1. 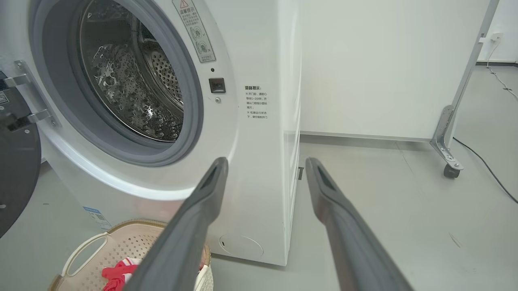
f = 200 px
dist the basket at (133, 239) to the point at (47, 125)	0.33 metres
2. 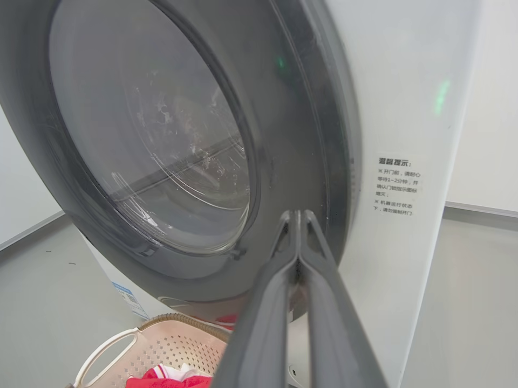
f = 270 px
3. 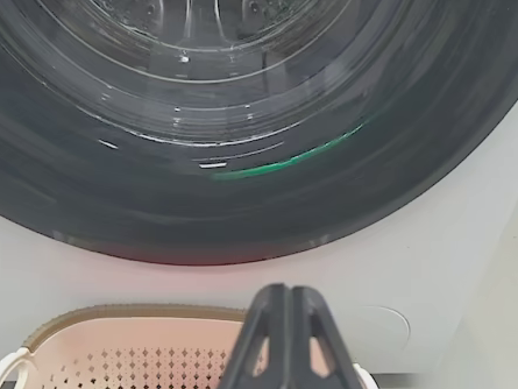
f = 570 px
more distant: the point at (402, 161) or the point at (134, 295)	The point at (134, 295)
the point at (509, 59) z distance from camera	0.37 metres
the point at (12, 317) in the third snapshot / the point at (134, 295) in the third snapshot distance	0.12 metres
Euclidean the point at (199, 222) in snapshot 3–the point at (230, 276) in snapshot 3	0.11 metres
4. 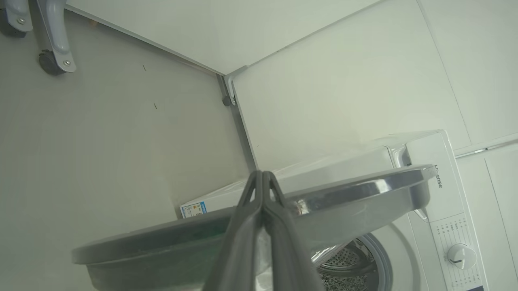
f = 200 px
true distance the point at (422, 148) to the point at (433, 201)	0.12 metres
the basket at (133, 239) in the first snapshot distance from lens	0.51 metres
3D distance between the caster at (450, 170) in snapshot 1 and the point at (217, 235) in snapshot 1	0.86 metres
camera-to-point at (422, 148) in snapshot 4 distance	0.42 metres
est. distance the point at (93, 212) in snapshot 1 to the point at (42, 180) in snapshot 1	0.73 metres
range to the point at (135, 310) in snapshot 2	0.62 metres
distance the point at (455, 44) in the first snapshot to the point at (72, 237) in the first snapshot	1.44 metres
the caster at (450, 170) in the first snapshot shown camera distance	0.71 metres
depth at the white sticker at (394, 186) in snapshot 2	0.19 metres
